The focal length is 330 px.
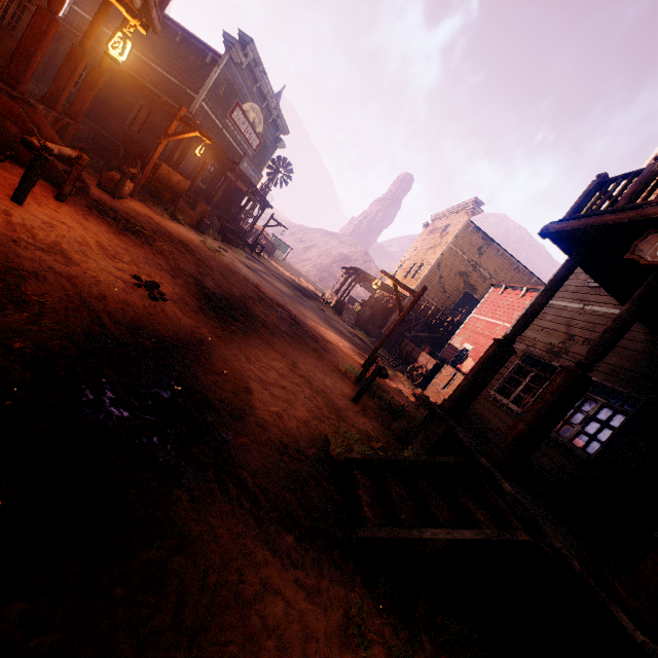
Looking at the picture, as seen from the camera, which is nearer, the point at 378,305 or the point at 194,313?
the point at 194,313

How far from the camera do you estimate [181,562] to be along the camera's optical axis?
1.77 m

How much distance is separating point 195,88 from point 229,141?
4.12 meters

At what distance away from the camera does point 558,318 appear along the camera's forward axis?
29.6 ft

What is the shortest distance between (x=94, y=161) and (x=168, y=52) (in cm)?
861

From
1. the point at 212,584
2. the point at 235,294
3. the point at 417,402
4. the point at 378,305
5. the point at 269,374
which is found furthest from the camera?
the point at 378,305

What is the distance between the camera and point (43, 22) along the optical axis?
6539mm

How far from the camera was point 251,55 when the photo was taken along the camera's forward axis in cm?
1692

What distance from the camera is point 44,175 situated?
20.6 feet

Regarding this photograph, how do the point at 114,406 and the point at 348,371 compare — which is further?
the point at 348,371

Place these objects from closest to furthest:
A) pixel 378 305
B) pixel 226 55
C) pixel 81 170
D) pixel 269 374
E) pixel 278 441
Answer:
pixel 278 441
pixel 269 374
pixel 81 170
pixel 226 55
pixel 378 305

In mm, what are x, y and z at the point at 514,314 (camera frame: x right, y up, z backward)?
(8875, 713, -15734)

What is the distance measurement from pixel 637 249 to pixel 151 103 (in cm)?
1822

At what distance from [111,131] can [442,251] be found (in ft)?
69.3

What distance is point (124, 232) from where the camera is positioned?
266 inches

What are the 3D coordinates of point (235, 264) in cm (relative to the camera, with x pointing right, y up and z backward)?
(-374, 258, -1322)

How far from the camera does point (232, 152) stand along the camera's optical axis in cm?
2120

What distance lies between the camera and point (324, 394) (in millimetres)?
5887

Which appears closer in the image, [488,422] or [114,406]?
[114,406]

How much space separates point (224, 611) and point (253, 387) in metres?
2.68

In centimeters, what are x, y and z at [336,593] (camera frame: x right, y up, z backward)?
(5, -179, -222)

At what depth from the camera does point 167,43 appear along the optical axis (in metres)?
16.0

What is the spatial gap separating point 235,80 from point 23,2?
9286mm
